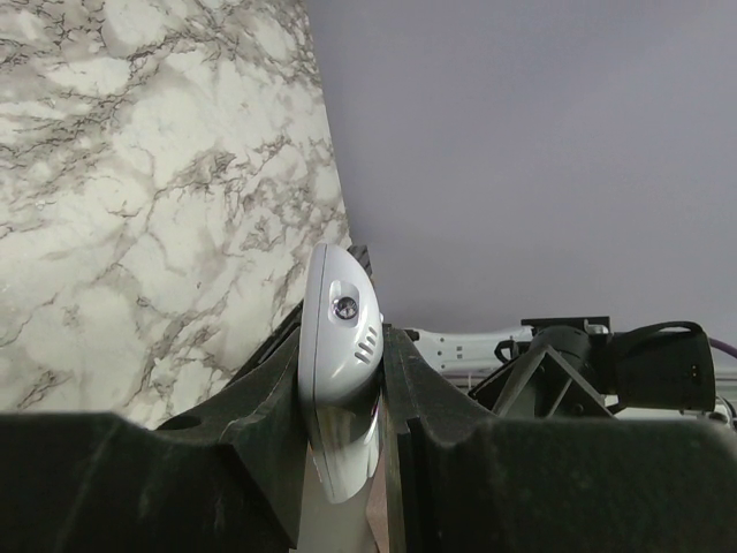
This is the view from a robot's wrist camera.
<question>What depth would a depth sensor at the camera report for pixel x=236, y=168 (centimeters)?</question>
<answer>49.1</answer>
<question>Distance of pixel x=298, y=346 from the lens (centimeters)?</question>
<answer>12.0</answer>
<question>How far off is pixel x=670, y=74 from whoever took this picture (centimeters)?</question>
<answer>62.3</answer>
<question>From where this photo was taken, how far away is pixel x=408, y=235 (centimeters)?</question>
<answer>82.5</answer>
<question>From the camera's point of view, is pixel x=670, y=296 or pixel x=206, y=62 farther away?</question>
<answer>pixel x=670, y=296</answer>
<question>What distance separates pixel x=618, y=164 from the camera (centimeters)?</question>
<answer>68.9</answer>
